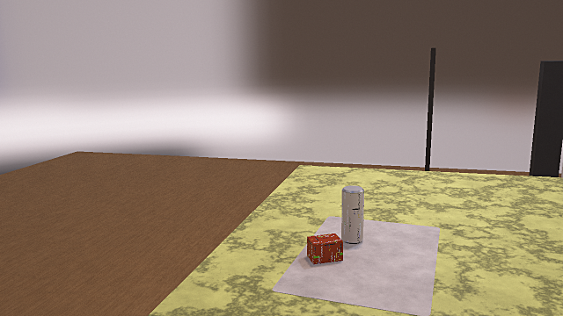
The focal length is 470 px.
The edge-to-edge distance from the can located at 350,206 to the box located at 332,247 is 5.8 cm.
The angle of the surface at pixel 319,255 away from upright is 0 deg.
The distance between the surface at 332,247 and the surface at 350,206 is 12.4 cm.
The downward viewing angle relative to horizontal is 13 deg.
